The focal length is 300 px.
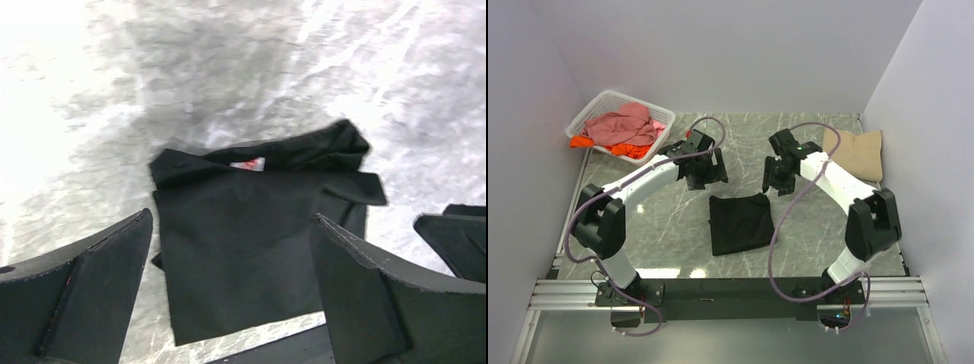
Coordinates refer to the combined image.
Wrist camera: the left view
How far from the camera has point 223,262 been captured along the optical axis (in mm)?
273

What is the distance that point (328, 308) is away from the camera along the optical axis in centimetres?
12.0

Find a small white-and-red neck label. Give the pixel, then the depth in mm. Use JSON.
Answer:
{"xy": [247, 164], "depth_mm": 261}

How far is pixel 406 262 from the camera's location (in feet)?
0.285

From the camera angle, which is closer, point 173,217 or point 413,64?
point 173,217

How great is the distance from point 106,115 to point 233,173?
0.099 m

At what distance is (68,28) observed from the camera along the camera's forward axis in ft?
0.574

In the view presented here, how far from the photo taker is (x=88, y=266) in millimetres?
90

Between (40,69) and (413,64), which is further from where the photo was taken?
(413,64)

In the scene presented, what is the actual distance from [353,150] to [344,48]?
0.093m

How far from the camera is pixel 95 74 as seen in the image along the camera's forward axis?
0.190m

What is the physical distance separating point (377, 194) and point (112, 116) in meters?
0.233

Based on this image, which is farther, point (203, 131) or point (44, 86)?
point (203, 131)

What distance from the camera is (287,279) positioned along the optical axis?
29.9 cm

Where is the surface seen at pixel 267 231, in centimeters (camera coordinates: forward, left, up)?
(26.2, -2.2, -4.1)

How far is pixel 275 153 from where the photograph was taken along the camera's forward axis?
10.56 inches

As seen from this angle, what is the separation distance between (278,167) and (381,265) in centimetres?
19.6

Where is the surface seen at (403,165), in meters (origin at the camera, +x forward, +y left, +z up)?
(0.348, -0.191, 0.022)
